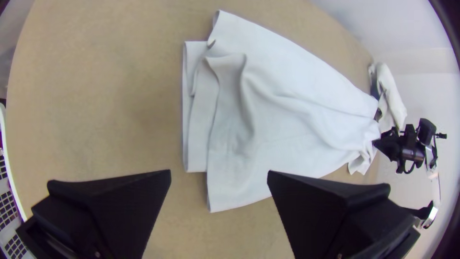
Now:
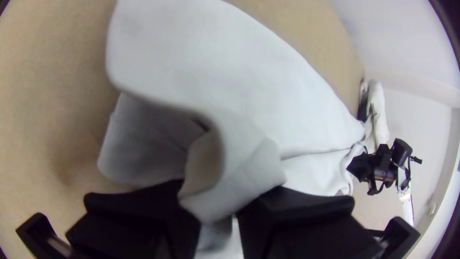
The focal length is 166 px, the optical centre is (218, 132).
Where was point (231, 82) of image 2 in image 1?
[261, 57]
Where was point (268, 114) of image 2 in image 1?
[283, 73]
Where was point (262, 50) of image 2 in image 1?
[273, 44]
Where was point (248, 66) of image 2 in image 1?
[268, 51]
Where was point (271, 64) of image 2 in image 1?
[279, 50]
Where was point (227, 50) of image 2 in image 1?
[257, 44]
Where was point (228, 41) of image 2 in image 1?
[257, 40]
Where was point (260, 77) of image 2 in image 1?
[274, 56]
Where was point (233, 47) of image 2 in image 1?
[259, 43]
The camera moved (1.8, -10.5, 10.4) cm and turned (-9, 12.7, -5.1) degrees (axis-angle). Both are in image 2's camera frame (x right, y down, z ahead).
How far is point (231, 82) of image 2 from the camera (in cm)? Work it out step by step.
Same point in image 1: (261, 57)
Lens distortion: too large to triangulate
Depth by eye ≈ 10.1 cm
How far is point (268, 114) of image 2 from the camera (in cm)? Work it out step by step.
Same point in image 1: (283, 73)
Lens distortion: too large to triangulate
Depth by eye ≈ 12.6 cm
